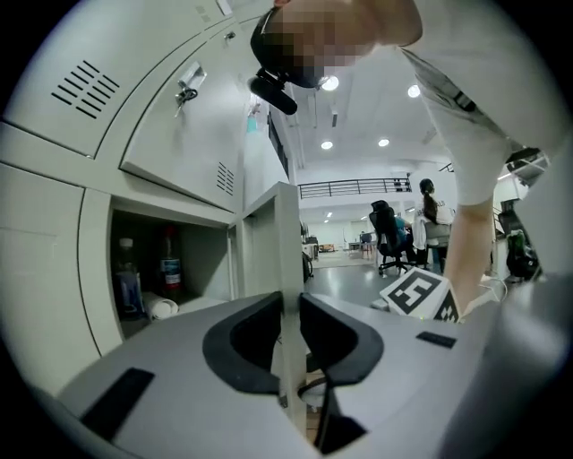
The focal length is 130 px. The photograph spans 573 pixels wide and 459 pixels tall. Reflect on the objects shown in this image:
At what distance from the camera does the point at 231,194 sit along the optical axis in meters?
0.31

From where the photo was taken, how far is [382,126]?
13.058ft

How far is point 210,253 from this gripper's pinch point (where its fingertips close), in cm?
31.6

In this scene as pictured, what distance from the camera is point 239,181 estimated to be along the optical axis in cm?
34.8

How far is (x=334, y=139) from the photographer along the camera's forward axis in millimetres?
5074

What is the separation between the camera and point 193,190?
196 mm

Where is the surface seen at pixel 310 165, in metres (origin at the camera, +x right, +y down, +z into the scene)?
(1.114, -3.248, 6.506)

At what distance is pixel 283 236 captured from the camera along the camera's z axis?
109 mm

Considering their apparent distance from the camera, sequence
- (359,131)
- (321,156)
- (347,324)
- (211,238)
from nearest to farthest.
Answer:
(347,324) → (211,238) → (359,131) → (321,156)

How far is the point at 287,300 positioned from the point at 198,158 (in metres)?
0.27

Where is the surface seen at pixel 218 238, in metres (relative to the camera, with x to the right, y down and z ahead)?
(-0.186, 0.027, 0.333)

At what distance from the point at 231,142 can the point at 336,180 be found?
6.76m

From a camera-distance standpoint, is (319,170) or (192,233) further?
(319,170)

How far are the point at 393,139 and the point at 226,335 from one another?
24.855 ft

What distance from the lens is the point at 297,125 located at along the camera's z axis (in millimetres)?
4229

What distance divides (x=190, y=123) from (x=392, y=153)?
8.26m

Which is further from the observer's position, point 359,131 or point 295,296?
point 359,131

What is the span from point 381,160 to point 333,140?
2.86m

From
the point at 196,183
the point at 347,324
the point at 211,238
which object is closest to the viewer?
the point at 347,324

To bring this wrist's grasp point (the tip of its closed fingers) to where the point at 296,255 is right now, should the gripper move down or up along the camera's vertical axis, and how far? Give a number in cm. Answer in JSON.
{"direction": "up", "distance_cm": 3.1}

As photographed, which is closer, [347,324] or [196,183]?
[347,324]

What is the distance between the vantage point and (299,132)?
4.55 m

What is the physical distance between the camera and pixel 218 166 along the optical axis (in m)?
0.26

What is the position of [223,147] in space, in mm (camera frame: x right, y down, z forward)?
(-156, -195, 277)

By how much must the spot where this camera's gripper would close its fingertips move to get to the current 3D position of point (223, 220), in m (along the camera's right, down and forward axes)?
(-0.152, -0.073, 0.173)

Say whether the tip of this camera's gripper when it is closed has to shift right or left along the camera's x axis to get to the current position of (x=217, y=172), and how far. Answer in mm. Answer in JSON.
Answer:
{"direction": "left", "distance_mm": 161}

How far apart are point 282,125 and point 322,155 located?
2.88 m
